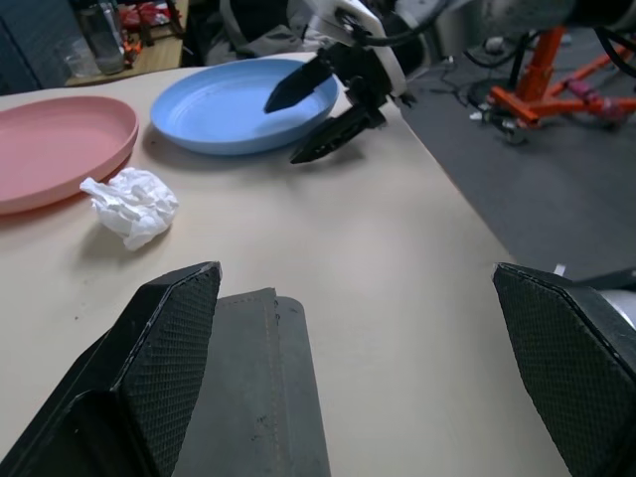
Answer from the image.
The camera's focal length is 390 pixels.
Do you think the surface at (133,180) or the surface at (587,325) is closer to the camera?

the surface at (587,325)

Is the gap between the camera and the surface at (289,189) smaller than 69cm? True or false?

true

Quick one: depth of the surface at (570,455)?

about 7.0cm

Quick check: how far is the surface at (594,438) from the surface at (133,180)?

about 30.2cm

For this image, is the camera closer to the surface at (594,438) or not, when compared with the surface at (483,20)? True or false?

true

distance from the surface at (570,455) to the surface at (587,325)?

about 2.5cm

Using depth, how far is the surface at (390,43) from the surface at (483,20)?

about 8.2cm

